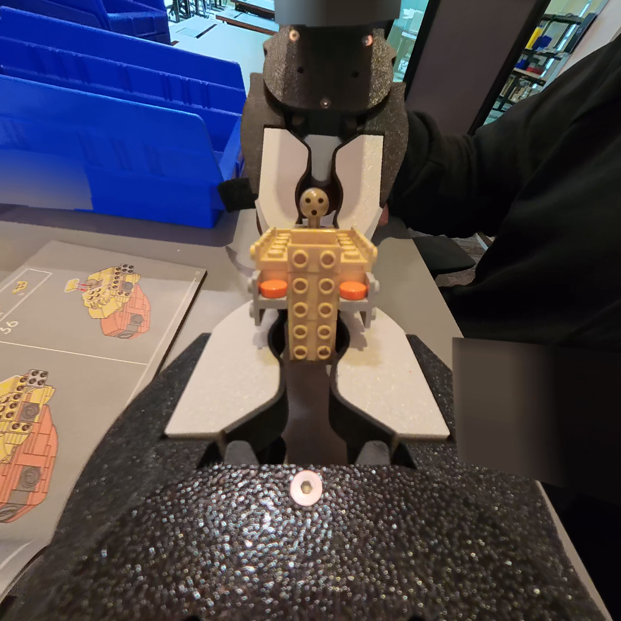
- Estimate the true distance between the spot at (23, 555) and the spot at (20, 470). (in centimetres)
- 4.7cm
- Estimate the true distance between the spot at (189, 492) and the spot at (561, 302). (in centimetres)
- 28.3cm
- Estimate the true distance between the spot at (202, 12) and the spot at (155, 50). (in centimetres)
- 606.1cm
